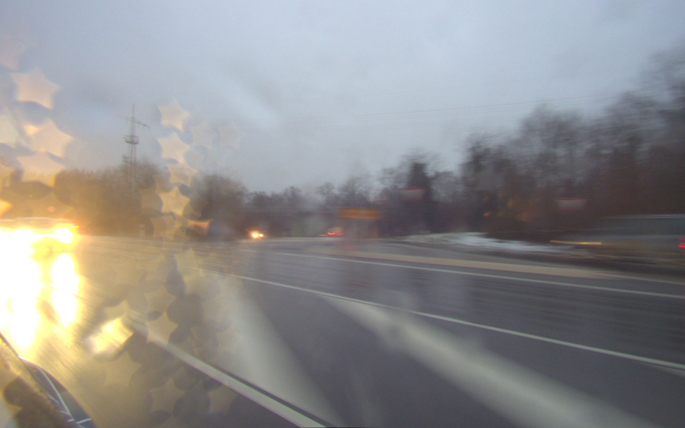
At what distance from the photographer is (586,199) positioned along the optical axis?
54.9 ft

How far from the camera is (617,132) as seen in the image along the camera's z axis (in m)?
18.0

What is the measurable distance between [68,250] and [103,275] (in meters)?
8.52

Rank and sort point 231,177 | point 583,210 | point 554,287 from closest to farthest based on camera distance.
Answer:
point 554,287 → point 583,210 → point 231,177

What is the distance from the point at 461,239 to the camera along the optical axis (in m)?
32.4

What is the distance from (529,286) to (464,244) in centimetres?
2291

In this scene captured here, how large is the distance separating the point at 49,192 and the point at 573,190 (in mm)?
72502

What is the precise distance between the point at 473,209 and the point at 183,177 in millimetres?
54230

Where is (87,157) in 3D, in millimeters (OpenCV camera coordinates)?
(-2404, -514, 3425)

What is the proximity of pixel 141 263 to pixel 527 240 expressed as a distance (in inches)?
916

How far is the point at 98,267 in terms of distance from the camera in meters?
12.2

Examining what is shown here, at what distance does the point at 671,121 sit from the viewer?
2694cm

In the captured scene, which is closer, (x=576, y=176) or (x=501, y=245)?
(x=576, y=176)

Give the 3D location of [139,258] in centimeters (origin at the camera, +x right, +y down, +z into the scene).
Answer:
(-815, 184, 1466)

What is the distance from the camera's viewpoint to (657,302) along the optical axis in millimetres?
6405

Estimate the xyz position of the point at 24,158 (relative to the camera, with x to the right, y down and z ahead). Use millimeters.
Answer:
(-3007, -507, 3423)

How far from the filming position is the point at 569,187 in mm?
17080

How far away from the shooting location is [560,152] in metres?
17.3

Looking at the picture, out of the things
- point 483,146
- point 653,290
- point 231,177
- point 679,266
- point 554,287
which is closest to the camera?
point 653,290

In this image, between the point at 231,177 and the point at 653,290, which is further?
the point at 231,177

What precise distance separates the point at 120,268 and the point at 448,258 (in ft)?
34.5

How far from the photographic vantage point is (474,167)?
131 ft

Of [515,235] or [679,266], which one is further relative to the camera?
[515,235]
